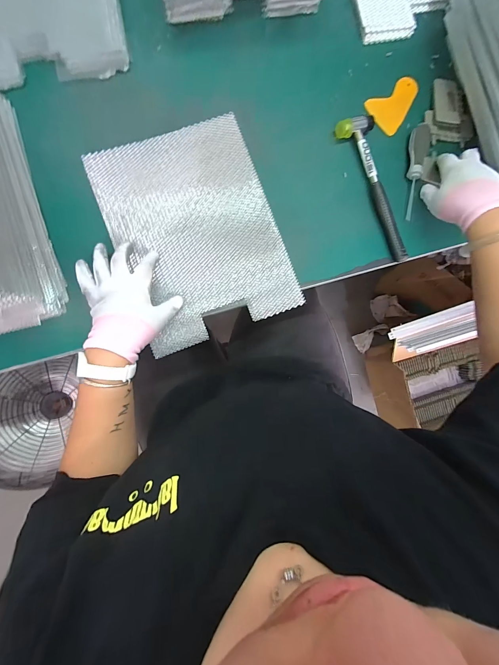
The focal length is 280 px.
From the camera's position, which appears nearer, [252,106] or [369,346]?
[252,106]

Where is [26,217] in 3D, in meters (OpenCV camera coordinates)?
(-0.313, -0.162, 0.392)

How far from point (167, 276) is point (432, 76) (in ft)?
1.849

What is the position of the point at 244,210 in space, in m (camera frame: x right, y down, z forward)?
(-0.008, -0.197, 0.453)

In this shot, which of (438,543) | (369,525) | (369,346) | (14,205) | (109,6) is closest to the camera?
(438,543)

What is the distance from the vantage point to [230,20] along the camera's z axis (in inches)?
18.11

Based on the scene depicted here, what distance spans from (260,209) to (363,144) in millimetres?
196

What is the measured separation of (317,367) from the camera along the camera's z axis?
0.570 meters

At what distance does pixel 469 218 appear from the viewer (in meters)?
0.377

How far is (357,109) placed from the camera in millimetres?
478

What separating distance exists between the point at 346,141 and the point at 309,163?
0.214 ft

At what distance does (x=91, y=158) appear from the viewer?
428 mm

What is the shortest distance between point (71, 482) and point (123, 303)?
0.223m

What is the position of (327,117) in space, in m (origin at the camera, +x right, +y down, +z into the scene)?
(0.130, -0.358, 0.469)

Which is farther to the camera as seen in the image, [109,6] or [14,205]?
[109,6]

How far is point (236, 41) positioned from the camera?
0.461m

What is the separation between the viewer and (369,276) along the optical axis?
3.899 ft

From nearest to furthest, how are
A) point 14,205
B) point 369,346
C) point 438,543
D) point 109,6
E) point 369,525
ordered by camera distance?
point 438,543 → point 369,525 → point 14,205 → point 109,6 → point 369,346

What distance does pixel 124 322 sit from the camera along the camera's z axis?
359mm

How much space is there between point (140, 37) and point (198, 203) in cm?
28.6

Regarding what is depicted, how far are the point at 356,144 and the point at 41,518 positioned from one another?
660mm

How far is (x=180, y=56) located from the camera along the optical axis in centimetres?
45.4

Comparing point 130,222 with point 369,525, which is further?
point 130,222
